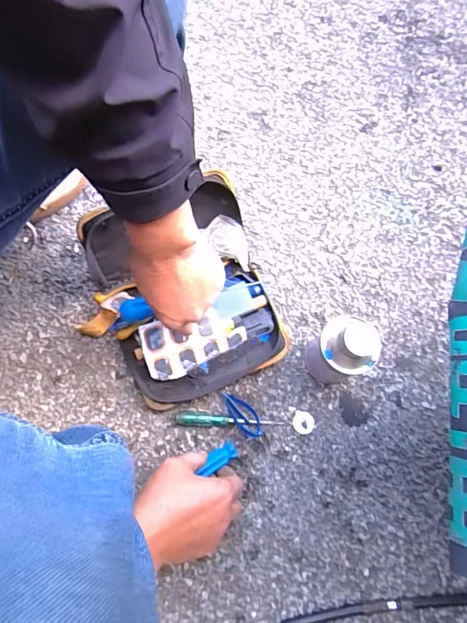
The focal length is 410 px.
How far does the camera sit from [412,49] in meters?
0.699

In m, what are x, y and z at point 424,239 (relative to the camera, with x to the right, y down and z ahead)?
(0.278, -0.104, 0.601)

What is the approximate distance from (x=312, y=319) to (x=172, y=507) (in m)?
0.299

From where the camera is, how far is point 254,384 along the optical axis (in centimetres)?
53.2

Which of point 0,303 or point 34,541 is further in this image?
point 0,303

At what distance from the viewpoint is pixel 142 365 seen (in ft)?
1.698

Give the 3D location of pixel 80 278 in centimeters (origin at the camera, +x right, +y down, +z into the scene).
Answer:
(-21.0, -4.5, 56.3)

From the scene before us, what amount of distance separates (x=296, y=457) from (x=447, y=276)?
329 mm

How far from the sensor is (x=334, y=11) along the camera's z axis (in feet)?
2.355

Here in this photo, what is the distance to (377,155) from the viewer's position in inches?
25.15

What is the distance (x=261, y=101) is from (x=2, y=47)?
1.712 feet

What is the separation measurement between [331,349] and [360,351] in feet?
0.110

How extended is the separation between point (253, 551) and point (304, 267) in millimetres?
364

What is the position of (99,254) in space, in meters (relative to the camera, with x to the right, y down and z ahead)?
(-0.166, -0.070, 0.509)

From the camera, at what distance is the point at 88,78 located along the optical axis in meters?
0.212

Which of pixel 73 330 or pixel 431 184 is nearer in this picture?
pixel 73 330

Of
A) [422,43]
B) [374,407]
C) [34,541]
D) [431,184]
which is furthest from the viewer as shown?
[422,43]

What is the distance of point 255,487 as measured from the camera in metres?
0.496

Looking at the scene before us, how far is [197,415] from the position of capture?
50.3cm

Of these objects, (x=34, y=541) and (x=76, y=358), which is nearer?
(x=34, y=541)

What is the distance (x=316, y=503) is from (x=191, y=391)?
201 millimetres

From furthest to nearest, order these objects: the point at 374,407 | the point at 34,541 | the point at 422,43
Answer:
the point at 422,43
the point at 374,407
the point at 34,541

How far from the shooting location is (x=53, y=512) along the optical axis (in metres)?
0.162
